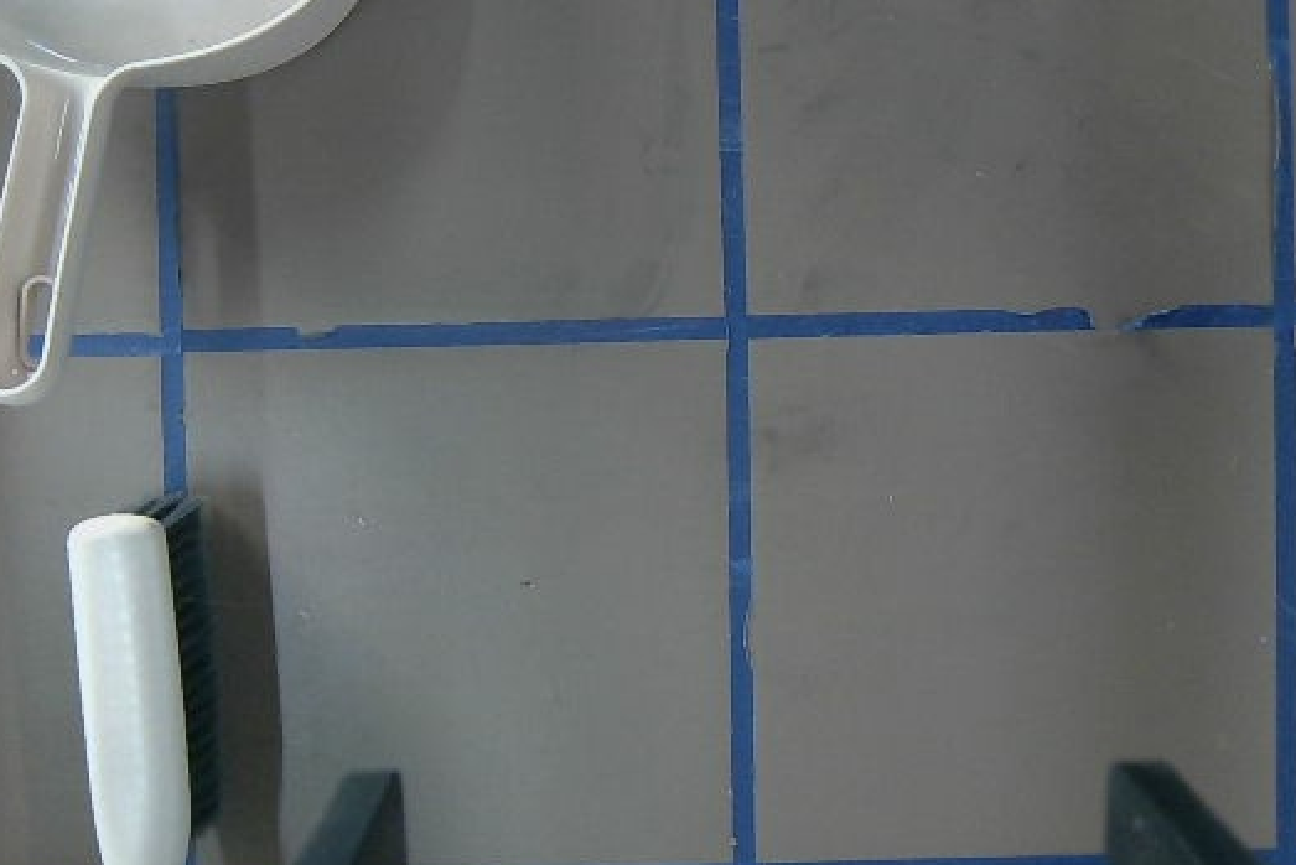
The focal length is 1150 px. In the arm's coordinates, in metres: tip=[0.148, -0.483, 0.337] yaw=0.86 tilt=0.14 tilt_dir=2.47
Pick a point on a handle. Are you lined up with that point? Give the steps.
Handle: at (68, 110)
Going straight down, the gripper lands at: (701, 543)
Error right in the image ≈ -0.237 m
Error up in the image ≈ 0.174 m
Image right, in the arm's axes = (cos(yaw), sin(yaw)) = (cos(0.86), sin(0.86)) = (0.652, 0.758)
Image up, in the arm's axes = (-sin(yaw), cos(yaw)) = (-0.758, 0.652)
Move = error right × image right + error up × image up = -0.237 × (0.652, 0.758) + 0.174 × (-0.758, 0.652) = (-0.286, -0.066) m
Target = tip + move = (0.148, -0.483) + (-0.286, -0.066) = (-0.138, -0.549) m
Length of the move = √((-0.286)² + (-0.066)²) = 0.294 m
Lined up (within 0.02 m)? 0.294 ≥ 0.02, so no
